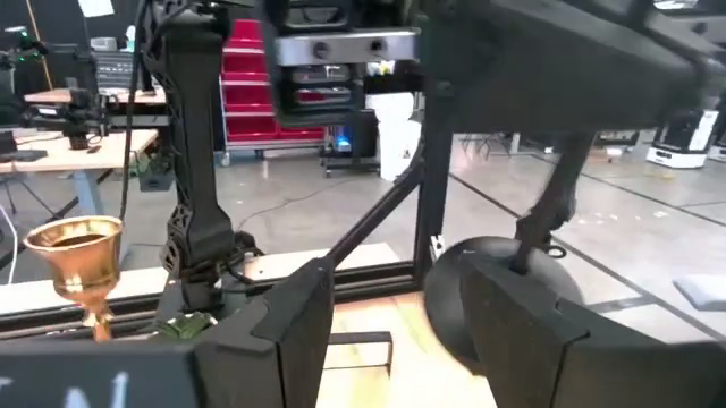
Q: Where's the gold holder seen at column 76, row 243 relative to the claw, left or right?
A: left
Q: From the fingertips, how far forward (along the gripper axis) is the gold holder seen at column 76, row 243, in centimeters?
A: 4.7
